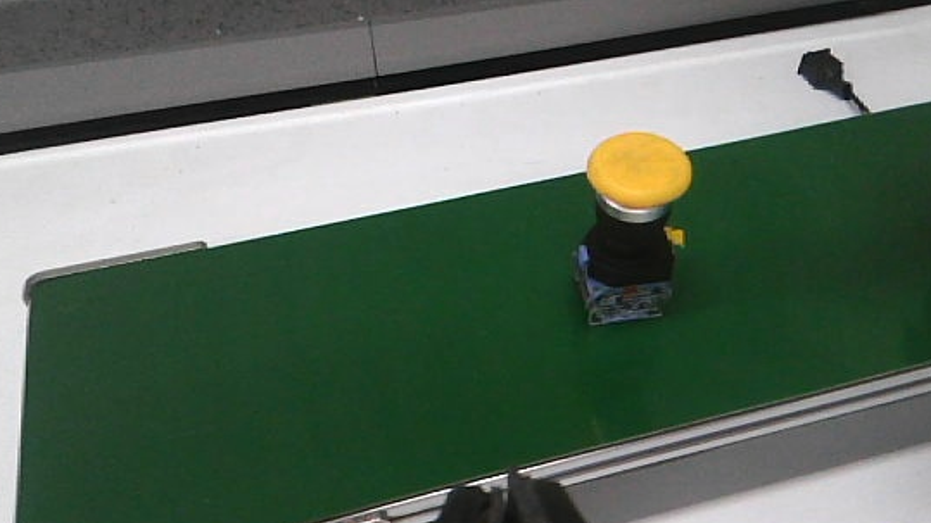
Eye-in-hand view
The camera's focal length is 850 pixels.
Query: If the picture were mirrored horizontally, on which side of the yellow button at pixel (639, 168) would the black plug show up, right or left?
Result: left
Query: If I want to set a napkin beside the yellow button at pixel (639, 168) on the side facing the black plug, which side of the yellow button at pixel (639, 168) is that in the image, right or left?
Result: right
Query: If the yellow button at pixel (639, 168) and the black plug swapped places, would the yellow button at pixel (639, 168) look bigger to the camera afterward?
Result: no
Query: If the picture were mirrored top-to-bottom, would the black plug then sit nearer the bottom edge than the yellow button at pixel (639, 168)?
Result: yes
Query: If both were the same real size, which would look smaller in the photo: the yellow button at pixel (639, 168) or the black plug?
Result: the black plug
